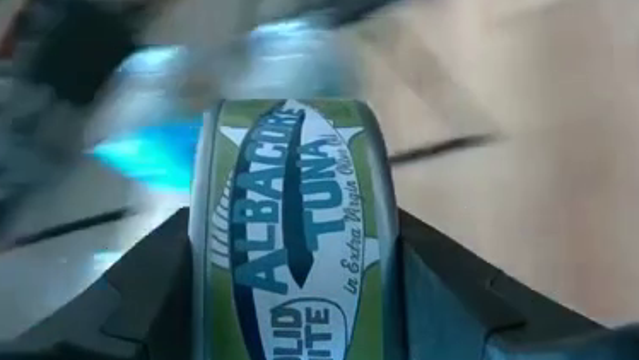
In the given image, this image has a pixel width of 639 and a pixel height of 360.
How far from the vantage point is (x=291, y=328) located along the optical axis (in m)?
0.086

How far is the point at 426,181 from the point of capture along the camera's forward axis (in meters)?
0.451

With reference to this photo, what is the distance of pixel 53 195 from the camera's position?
10.561 feet

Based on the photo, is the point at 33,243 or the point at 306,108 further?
the point at 33,243

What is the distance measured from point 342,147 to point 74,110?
12.375ft

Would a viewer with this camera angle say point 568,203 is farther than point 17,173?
No

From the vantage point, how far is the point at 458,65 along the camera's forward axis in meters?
0.489

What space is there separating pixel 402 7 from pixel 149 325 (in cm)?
56.2

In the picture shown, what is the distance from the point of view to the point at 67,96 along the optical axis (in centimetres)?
321.3

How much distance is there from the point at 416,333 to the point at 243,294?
25 millimetres

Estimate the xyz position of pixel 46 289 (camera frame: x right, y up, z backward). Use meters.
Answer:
(-1.374, -0.558, -2.665)

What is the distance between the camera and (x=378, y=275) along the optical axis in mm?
89

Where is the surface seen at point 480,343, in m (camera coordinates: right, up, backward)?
(0.017, -0.018, -0.066)

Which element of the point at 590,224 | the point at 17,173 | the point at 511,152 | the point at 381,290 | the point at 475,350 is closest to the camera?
the point at 475,350

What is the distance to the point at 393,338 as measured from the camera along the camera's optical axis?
8.6 cm

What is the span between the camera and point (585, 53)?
41.8cm

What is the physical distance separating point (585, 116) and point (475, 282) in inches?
14.02

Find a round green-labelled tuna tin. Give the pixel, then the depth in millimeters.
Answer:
[286,273], 87 millimeters
